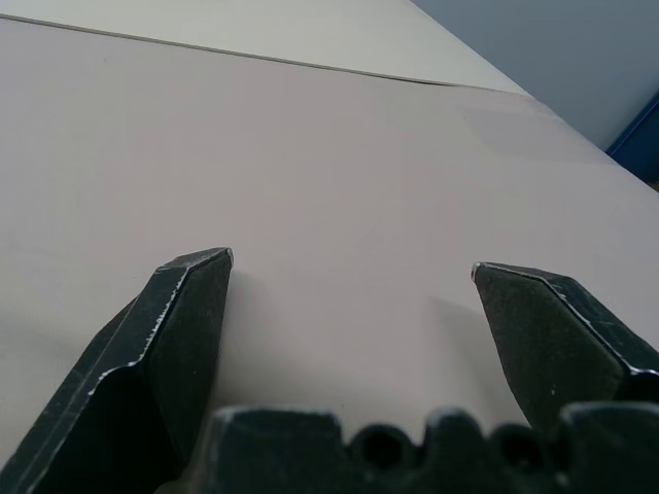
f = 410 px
Operator: please estimate depth for pixel 605,396
Tell me briefly.
Robot: About 2.4 inches from the camera.
Operator: Pixel 238,269 — depth? Tell me briefly.
Robot: Looks like 4.3 inches.
Operator: Can you tell how much farther the camera is from pixel 377,86 than from pixel 438,337? Answer in a sentence.
Robot: My estimate is 5.4 inches.
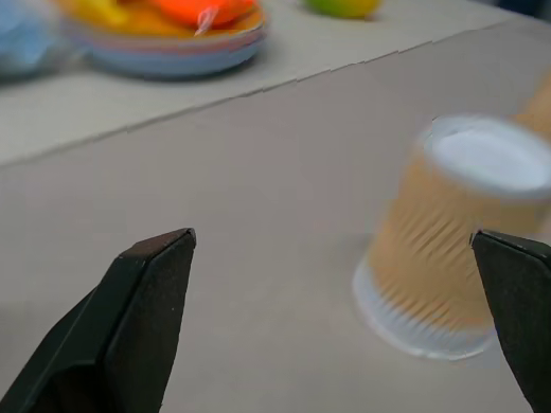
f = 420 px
Operator: please estimate depth for pixel 191,35
Tell me briefly.
Robot: About 13.4 inches from the camera.
Operator: Pixel 304,144 — depth? Tell me briefly.
Robot: Looks like 11.7 inches.
Operator: Can you tell how much farther the camera is from pixel 338,14 than from pixel 391,301? Answer in a sentence.
Robot: My estimate is 14.5 inches.
